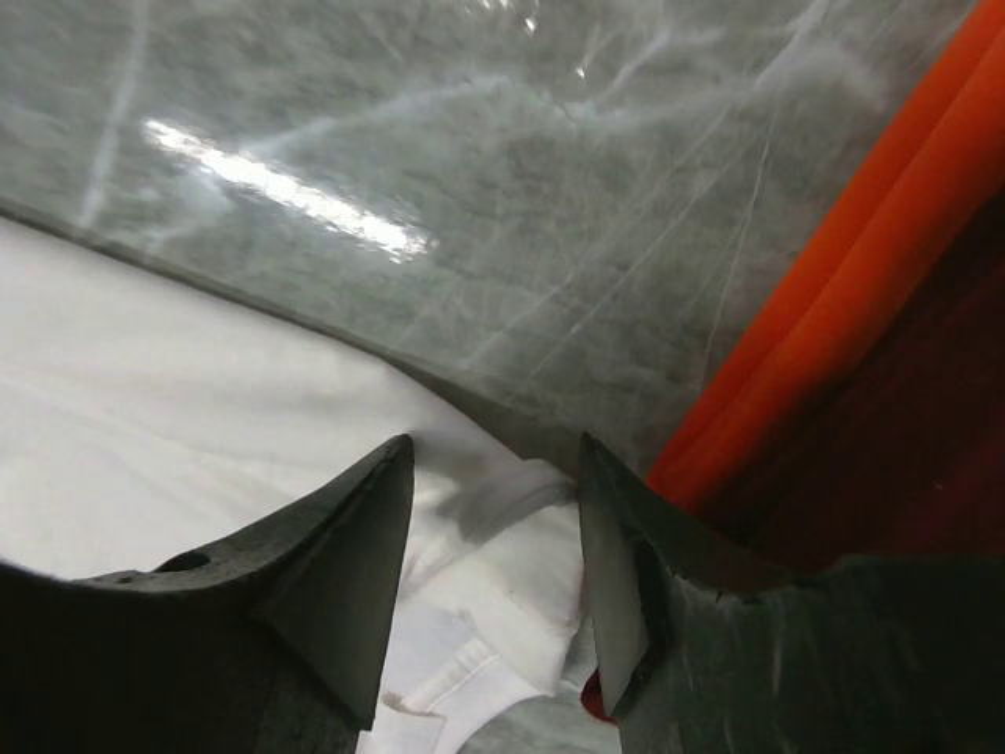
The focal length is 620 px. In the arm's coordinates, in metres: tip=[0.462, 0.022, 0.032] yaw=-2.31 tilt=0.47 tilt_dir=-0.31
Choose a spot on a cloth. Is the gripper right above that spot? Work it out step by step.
Cloth: at (933, 168)
Where the gripper would land: (508, 417)
Gap right in the picture ≈ 0.077 m
Gap up in the picture ≈ 0.067 m
Picture right, in the arm's axes = (cos(yaw), sin(yaw)) = (cos(-2.31), sin(-2.31)) = (-0.674, -0.739)
Picture up, in the arm's axes = (-sin(yaw), cos(yaw)) = (0.739, -0.674)
Move = gap right × picture right + gap up × picture up = 0.077 × (-0.674, -0.739) + 0.067 × (0.739, -0.674) = (-0.002, -0.102) m
New position = tip + move = (0.462, 0.022) + (-0.002, -0.102) = (0.460, -0.080) m
Length of the move = √((-0.002)² + (-0.102)²) = 0.102 m
Lined up (within 0.02 m)? 0.102 ≥ 0.02, so no
